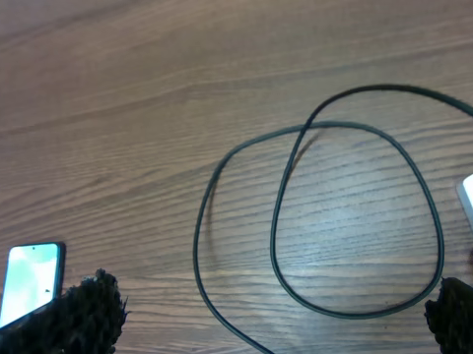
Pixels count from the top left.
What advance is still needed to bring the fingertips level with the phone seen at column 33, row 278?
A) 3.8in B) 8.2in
B

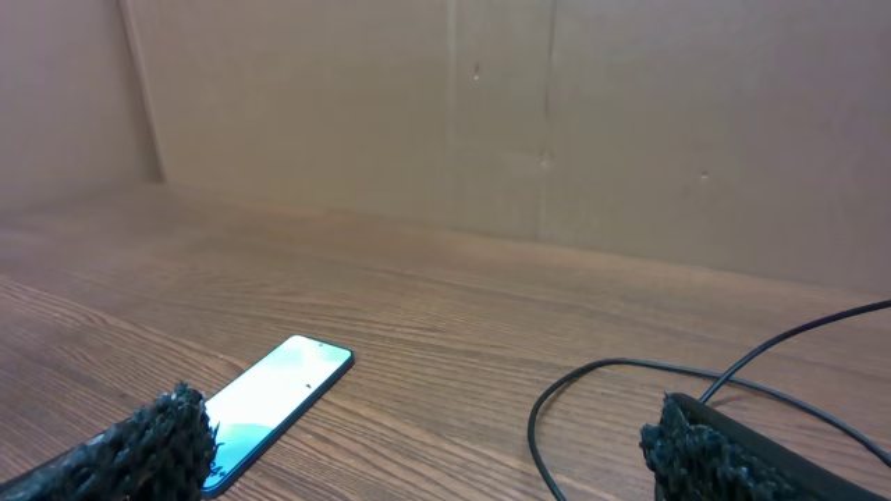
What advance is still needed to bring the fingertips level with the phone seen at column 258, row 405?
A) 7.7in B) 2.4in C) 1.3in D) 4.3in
A

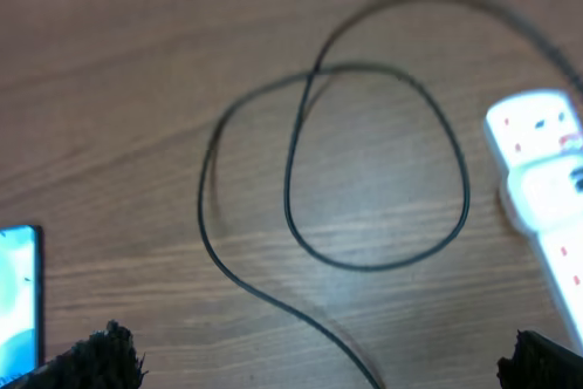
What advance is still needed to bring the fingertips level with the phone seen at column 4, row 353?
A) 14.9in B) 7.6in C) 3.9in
B

